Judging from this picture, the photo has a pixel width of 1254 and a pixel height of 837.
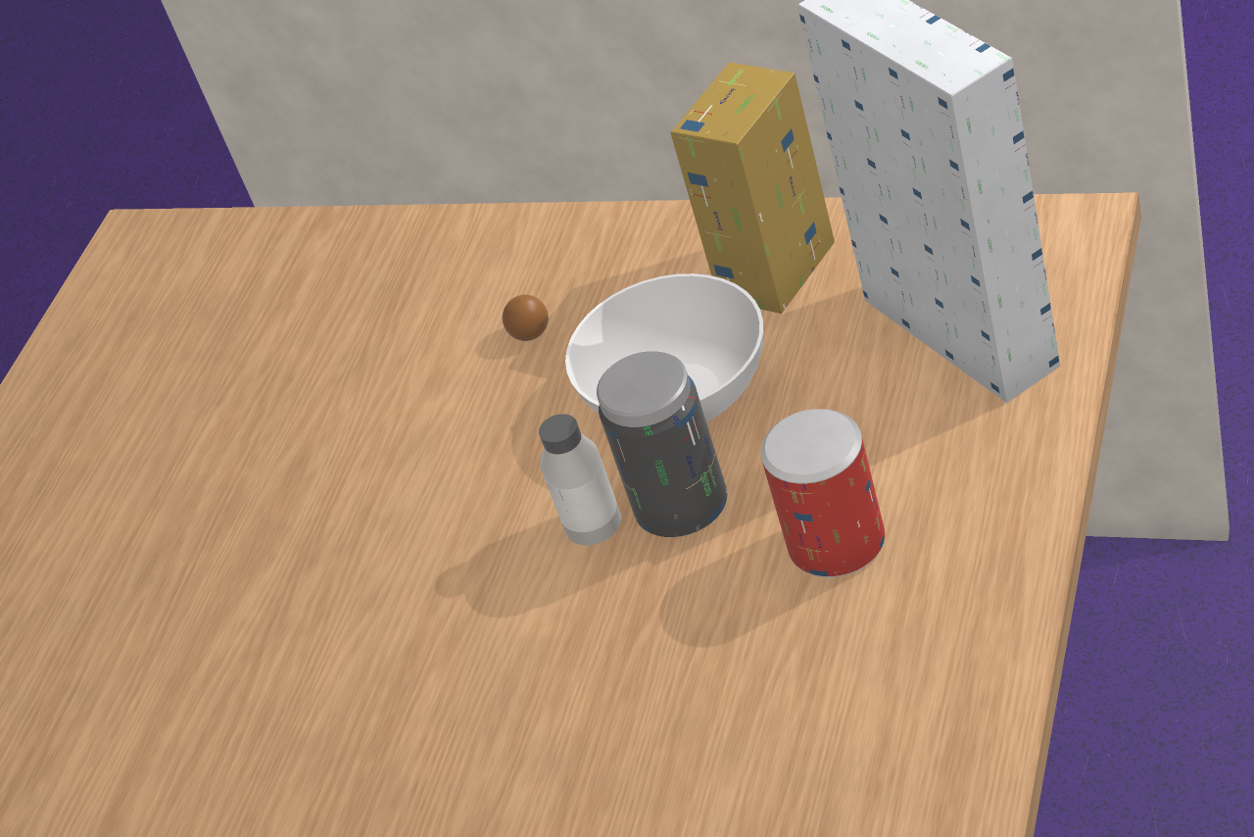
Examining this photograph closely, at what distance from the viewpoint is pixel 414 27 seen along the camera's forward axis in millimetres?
2316

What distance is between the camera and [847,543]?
1.67 meters

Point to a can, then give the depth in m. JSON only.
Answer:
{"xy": [823, 492], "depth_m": 1.632}

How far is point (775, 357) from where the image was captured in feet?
6.19

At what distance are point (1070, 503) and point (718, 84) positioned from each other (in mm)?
452

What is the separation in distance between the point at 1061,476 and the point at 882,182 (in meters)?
0.26

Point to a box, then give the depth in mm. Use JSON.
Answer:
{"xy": [754, 183], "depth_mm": 1837}

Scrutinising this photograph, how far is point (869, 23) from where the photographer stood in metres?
1.67

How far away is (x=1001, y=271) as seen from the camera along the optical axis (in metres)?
1.70

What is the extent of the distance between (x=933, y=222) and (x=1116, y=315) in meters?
0.20

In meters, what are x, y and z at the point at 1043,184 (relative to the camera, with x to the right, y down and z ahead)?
(0.408, -0.229, 2.248)

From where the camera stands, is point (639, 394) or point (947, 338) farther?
point (947, 338)

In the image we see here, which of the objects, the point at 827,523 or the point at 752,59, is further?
the point at 752,59

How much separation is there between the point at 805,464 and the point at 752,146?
31.3 cm

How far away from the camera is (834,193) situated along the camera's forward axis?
232.8 cm

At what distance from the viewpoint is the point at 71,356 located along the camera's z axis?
2.12 meters

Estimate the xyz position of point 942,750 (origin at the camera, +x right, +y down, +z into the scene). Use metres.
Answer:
(0.215, 0.226, 1.563)

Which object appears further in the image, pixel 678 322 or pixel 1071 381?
pixel 678 322

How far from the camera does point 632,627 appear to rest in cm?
171.2
